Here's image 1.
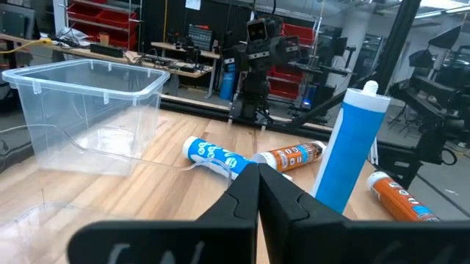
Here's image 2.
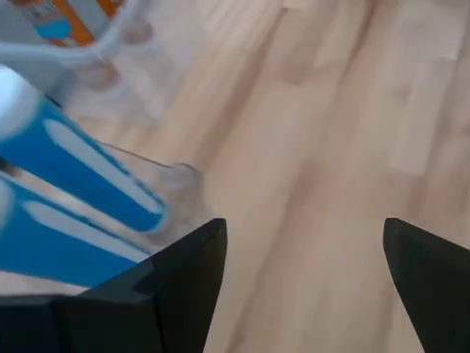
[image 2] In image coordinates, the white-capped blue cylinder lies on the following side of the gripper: left.
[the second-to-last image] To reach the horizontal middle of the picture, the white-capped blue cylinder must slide left.
